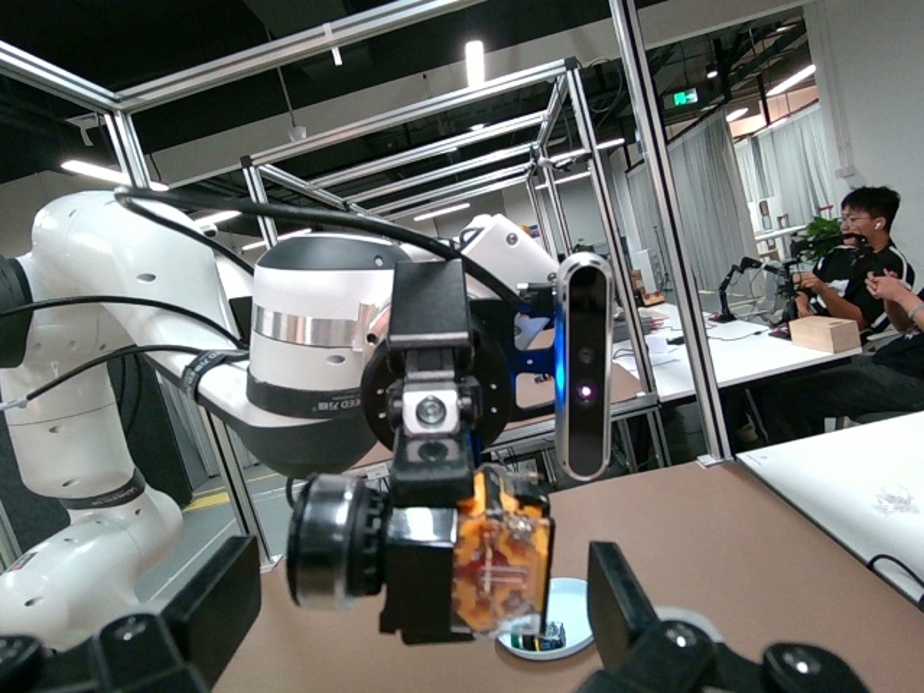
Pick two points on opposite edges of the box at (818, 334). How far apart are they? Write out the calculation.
Physical size ≈ 25.9 cm
Edges: (791, 334), (858, 334)
Size in pixels = 858 - 791 = 67 px
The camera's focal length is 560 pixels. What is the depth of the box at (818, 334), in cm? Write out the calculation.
Distance = focal length · physical size / size in pixels = 560 · 25.9 / 67 = 216.5 cm
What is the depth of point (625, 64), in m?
1.21
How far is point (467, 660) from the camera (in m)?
0.85
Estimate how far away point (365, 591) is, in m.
0.18
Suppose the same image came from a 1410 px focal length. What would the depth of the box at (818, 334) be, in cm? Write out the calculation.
Distance = focal length · physical size / size in pixels = 1410 · 25.9 / 67 = 545.1 cm
